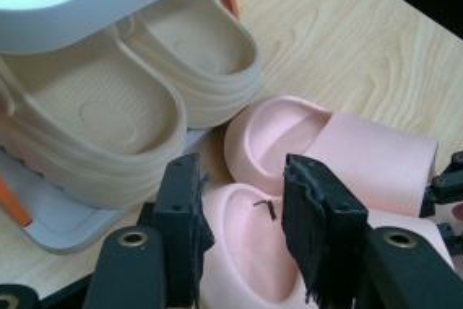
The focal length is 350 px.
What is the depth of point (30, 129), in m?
0.193
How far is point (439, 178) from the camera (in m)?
0.237
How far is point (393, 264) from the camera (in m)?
0.066
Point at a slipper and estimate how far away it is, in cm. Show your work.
Location: (379, 158)
Edge pixels: (229, 128), (424, 189)
Span in the image = √((424 − 229)² + (189 − 128)²) = 204 px
Physical span ≈ 13.8 cm
Depth = focal length × physical span / span in the image = 350 × 13.8 / 204 = 23.7 cm
